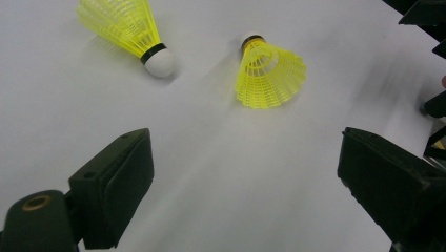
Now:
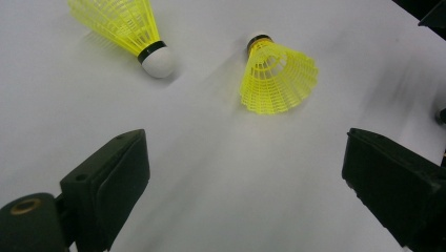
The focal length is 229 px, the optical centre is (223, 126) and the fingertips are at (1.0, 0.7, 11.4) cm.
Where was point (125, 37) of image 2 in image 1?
[128, 40]
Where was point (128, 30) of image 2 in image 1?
[131, 34]
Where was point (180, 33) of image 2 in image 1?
[179, 35]
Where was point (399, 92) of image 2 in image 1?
[386, 86]
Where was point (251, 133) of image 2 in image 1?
[247, 127]
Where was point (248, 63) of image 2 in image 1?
[243, 62]
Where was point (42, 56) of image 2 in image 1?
[51, 59]
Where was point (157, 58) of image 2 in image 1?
[158, 59]
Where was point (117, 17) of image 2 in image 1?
[121, 22]
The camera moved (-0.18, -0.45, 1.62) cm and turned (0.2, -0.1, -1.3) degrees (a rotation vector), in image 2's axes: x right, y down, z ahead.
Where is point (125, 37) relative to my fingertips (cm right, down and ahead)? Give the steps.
Match in image 1: (128, 40)
Lens distortion: small
Corrected for the turn = (128, 40) rotated by (-0.2, 0.1, 1.3) degrees = (131, 39)
Shift in x = 131 - 125 = 6 px, too small to triangulate
Estimated depth ≈ 17.7 cm
Right of the camera = (x - centre x) · depth / focal length = (125 - 223) · 17.7 / 229 = -7.6 cm
Down from the camera = (y - centre y) · depth / focal length = (37 - 126) · 17.7 / 229 = -6.9 cm
Offset = (right, down, depth) - fingertips = (-7.6, -6.9, 17.7) - (1.0, 0.7, 11.4) = (-8.6, -7.6, 6.3) cm
Would the fingertips close on that exact spot? no
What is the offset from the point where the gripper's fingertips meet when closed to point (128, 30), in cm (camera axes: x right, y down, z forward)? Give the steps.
Match in image 1: (131, 34)
Lens distortion: small
Corrected for the turn = (131, 34) rotated by (-0.2, 0.1, 1.3) degrees = (134, 33)
Shift in x = 134 - 128 = 6 px, too small to triangulate
Estimated depth ≈ 17.6 cm
Right of the camera = (x - centre x) · depth / focal length = (128 - 223) · 17.6 / 229 = -7.3 cm
Down from the camera = (y - centre y) · depth / focal length = (30 - 126) · 17.6 / 229 = -7.4 cm
Offset = (right, down, depth) - fingertips = (-7.3, -7.4, 17.6) - (1.0, 0.7, 11.4) = (-8.3, -8.1, 6.2) cm
Would the fingertips close on that exact spot? no
